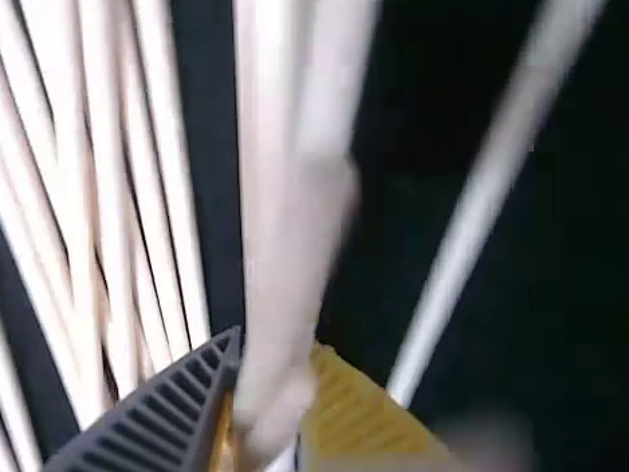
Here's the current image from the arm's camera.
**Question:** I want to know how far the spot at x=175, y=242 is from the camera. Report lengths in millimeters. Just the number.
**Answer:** 149

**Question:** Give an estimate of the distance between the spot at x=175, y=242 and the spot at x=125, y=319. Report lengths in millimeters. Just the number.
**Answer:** 27

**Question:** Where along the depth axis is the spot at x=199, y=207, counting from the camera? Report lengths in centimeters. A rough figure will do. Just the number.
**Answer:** 14

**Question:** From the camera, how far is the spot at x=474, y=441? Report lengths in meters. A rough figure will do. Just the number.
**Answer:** 0.21

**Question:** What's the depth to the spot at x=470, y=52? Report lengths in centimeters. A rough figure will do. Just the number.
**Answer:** 13

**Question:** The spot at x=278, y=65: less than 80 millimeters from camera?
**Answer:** nope

